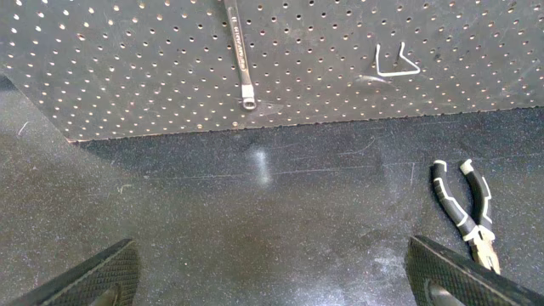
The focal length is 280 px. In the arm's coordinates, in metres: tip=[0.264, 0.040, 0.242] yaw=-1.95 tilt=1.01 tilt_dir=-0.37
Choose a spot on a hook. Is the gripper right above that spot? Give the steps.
Hook: at (380, 73)
Where the gripper would land: (277, 298)
Gap right in the image ≈ 0.120 m
Gap up in the image ≈ 0.242 m
Image right, in the arm's axes = (cos(yaw), sin(yaw)) = (cos(-1.95), sin(-1.95)) = (-0.370, -0.929)
Image up, in the arm's axes = (-sin(yaw), cos(yaw)) = (0.929, -0.370)
Move = gap right × image right + gap up × image up = 0.120 × (-0.370, -0.929) + 0.242 × (0.929, -0.370) = (0.180, -0.201) m
Goal = tip + move = (0.264, 0.040) + (0.180, -0.201) = (0.444, -0.161) m
Distance to move = √(0.180² + (-0.201)²) = 0.270 m
Lined up (within 0.02 m)? 0.270 ≥ 0.02, so no
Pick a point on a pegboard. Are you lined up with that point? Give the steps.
Pegboard: at (121, 64)
Where the gripper would land: (277, 298)
Gap right in the image ≈ -0.188 m
Gap up in the image ≈ 0.231 m
Image right, in the arm's axes = (cos(yaw), sin(yaw)) = (cos(-1.95), sin(-1.95)) = (-0.370, -0.929)
Image up, in the arm's axes = (-sin(yaw), cos(yaw)) = (0.929, -0.370)
Move = gap right × image right + gap up × image up = -0.188 × (-0.370, -0.929) + 0.231 × (0.929, -0.370) = (0.284, 0.089) m
Goal = tip + move = (0.264, 0.040) + (0.284, 0.089) = (0.548, 0.129) m
Distance to move = √(0.284² + 0.089²) = 0.298 m
Lined up (within 0.02 m)? 0.298 ≥ 0.02, so no
